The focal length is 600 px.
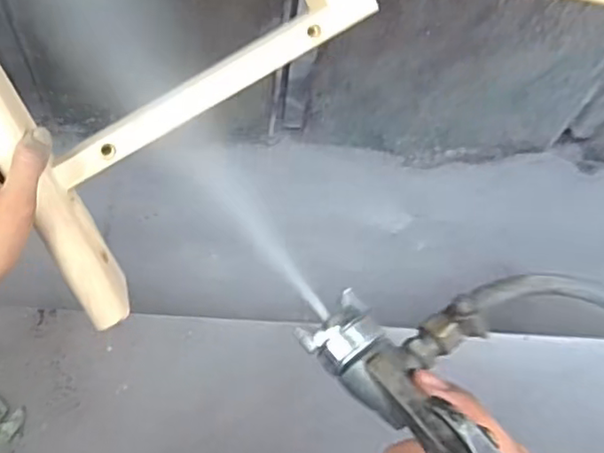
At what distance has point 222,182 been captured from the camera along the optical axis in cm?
237.4

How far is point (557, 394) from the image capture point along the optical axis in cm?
160.5

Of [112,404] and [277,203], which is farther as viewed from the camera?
[277,203]

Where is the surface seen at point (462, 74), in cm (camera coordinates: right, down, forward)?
(50.8, -51.3, 210.3)

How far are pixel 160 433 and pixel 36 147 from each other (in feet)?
3.979

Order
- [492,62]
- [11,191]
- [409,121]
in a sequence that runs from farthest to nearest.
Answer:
[409,121] → [492,62] → [11,191]

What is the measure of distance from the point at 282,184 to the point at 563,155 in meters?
1.035

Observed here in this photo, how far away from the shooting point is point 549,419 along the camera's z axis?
63.30 inches

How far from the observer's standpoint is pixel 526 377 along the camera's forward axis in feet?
5.289

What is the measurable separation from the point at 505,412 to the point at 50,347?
1082 mm

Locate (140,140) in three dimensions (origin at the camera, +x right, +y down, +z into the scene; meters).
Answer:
(-0.123, -0.065, 0.439)

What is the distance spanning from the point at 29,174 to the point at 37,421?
4.171 ft

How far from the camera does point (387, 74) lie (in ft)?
6.796

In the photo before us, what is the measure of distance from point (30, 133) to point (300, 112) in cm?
192.4

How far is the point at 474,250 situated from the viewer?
2395mm

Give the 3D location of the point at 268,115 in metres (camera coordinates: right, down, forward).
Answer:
(-0.136, -0.430, 2.306)

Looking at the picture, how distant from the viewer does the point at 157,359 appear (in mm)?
1511

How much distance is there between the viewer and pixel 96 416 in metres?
1.460

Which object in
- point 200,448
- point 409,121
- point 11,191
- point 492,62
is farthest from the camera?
point 409,121

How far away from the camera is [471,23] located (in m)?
1.887

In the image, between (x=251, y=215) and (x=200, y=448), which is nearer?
(x=200, y=448)

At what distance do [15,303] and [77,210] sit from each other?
1261 mm

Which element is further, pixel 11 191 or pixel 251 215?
pixel 251 215
